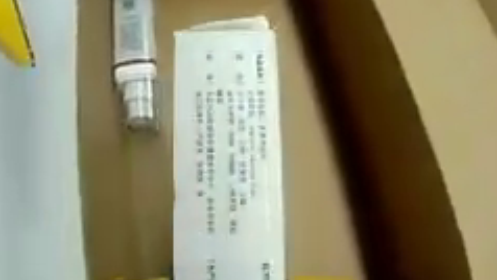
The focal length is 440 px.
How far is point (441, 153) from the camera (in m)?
0.179
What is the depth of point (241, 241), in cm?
10.4
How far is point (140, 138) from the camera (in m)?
0.280
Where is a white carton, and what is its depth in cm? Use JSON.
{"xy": [226, 65], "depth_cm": 11.7}
